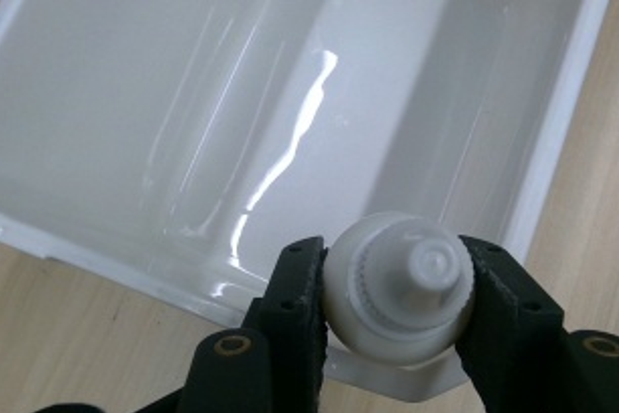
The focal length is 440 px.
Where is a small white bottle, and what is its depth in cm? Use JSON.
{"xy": [397, 270], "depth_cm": 7.8}
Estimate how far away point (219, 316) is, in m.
0.13
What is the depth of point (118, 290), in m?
0.26
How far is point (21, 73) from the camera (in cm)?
16.0
